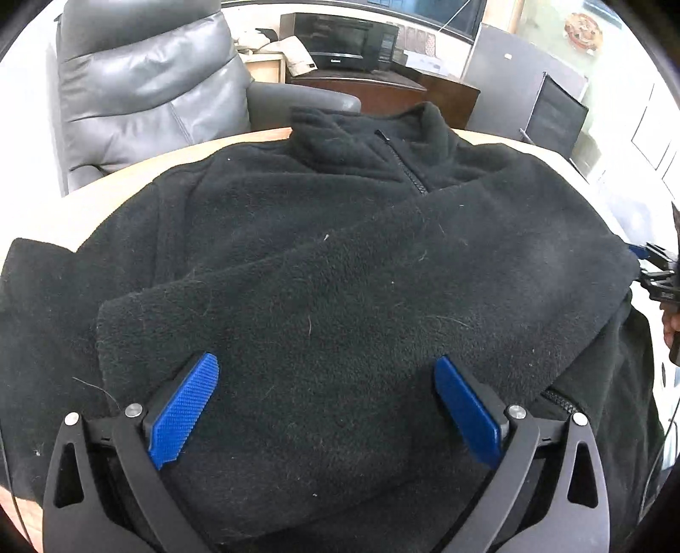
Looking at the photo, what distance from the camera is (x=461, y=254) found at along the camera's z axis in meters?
0.14

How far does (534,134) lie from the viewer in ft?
2.75

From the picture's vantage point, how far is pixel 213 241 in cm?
14.8

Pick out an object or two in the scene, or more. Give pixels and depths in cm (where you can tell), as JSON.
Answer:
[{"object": "microwave", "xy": [340, 43]}, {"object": "black fleece jacket", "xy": [323, 264], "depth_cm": 12.7}, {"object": "round wooden table", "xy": [128, 187], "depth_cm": 18.3}, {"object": "grey leather armchair", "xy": [140, 85]}]

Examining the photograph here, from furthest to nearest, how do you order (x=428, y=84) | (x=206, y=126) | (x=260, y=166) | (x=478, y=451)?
1. (x=428, y=84)
2. (x=206, y=126)
3. (x=260, y=166)
4. (x=478, y=451)

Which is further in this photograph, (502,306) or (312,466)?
(502,306)

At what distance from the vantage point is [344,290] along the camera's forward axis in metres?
0.12

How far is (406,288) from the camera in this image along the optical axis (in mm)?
126

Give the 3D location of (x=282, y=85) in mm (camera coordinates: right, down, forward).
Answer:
(-141, -574, 595)

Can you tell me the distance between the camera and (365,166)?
196 millimetres

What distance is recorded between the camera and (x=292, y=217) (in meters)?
0.16

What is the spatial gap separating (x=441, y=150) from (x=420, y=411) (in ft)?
0.77

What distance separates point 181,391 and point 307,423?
0.169ft

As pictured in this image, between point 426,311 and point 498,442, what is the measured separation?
73 mm

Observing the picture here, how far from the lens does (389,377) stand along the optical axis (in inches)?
4.18

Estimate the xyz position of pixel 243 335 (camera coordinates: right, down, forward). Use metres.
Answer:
(-0.040, 0.024, 0.114)

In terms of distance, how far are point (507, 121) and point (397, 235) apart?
190.1 cm

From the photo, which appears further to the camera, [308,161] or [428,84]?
[428,84]
